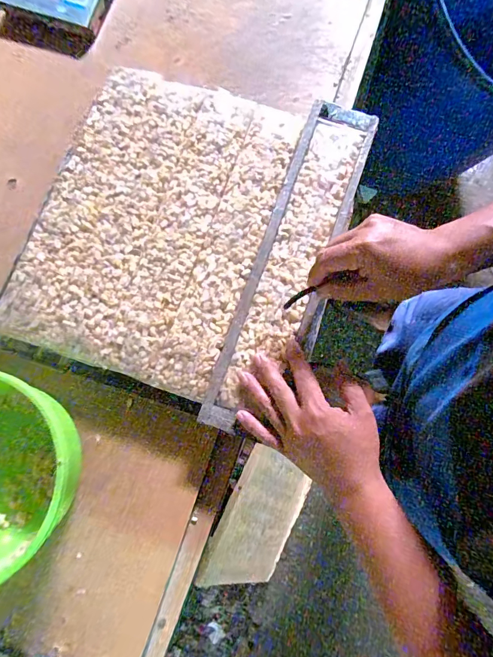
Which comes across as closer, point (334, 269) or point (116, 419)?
point (334, 269)

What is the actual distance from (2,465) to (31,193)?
0.345 m

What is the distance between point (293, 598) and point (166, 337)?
117.4 cm

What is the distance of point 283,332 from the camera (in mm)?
437

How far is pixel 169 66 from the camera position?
0.555 m

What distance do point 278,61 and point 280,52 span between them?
1.5 cm

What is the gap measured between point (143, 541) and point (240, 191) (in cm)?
42.6

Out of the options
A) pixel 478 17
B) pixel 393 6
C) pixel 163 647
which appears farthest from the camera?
pixel 478 17

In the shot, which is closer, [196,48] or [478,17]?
[196,48]

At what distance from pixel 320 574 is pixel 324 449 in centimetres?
109.7

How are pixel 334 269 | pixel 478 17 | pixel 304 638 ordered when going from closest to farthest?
pixel 334 269 → pixel 478 17 → pixel 304 638

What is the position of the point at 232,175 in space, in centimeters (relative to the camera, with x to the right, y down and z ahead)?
(-1.4, -18.8, 47.0)

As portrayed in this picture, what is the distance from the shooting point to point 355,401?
0.382 metres

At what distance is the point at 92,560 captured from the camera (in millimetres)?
461

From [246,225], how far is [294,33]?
329mm

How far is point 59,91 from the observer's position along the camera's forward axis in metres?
0.567

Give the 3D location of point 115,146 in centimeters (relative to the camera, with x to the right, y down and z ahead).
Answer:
(-15.8, -22.6, 48.8)

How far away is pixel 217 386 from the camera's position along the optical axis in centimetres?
44.0

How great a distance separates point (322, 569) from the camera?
1221 mm

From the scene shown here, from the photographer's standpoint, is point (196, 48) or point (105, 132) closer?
point (105, 132)

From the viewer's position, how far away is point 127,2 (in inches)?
22.47

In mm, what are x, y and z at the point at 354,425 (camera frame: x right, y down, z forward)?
(107, 93, 367)

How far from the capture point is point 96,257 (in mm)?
467
